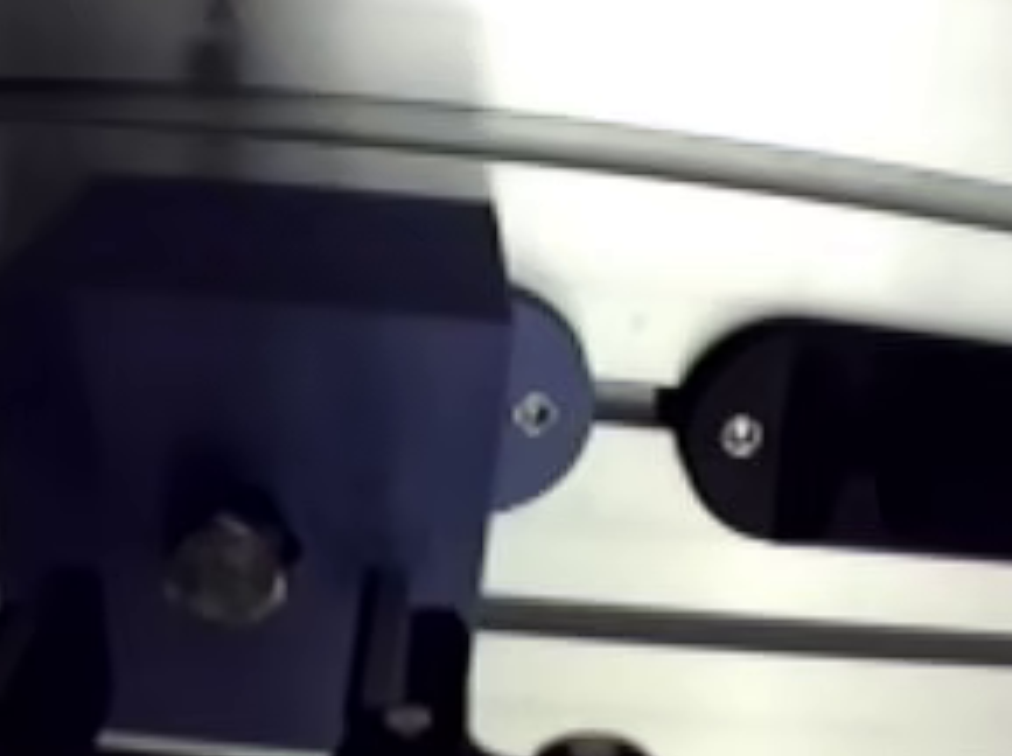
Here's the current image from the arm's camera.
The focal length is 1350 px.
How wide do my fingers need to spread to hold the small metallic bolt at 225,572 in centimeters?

1.6 centimetres

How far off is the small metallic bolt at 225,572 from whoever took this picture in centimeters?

18.6 centimetres

